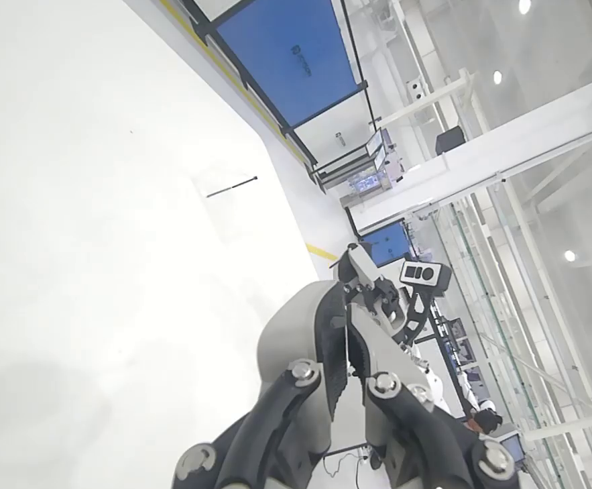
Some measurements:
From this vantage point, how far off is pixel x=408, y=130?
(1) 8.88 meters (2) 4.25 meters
2

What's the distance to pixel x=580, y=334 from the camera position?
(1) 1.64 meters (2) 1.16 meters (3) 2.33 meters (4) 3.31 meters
4

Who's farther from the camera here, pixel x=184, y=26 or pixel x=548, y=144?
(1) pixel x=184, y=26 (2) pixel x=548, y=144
2

